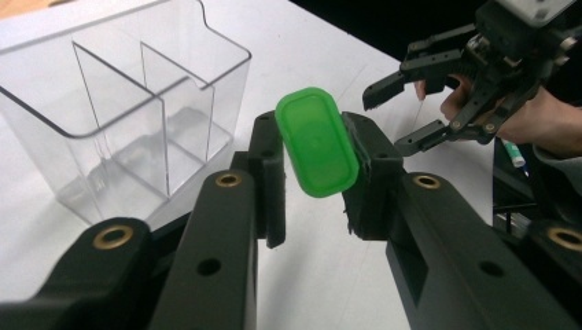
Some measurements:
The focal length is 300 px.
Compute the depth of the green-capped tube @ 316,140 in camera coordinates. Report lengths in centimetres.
8.7 cm
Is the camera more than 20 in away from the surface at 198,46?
no
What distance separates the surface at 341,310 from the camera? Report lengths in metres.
0.203 m
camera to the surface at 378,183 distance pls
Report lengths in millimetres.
87 mm
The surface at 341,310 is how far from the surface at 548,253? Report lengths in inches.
6.4 in
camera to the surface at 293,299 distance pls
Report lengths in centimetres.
19.8 cm
